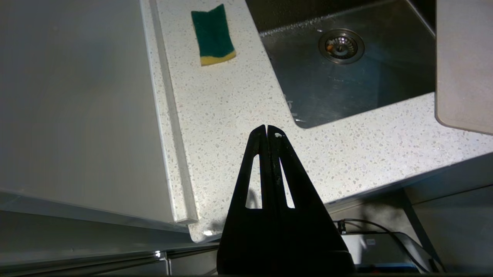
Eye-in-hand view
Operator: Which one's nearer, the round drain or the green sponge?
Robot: The green sponge
